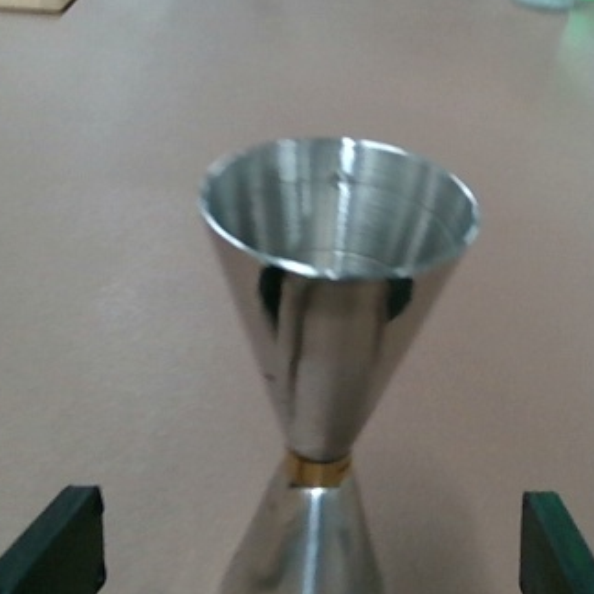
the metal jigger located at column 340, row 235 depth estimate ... 5.4 inches.
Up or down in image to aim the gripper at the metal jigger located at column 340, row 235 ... Up.
